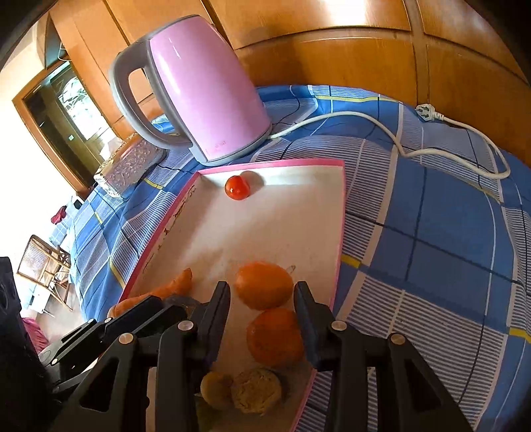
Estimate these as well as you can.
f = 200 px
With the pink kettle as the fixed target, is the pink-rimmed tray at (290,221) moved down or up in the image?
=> up
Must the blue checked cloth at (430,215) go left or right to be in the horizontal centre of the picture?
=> left
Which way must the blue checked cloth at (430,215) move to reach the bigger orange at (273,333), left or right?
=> left
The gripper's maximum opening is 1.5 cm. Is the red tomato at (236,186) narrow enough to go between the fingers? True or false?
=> false
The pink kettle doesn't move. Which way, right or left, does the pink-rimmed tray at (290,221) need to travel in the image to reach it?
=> left
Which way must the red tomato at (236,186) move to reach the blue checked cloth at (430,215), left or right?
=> right
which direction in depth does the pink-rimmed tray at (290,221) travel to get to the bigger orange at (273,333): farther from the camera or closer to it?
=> closer
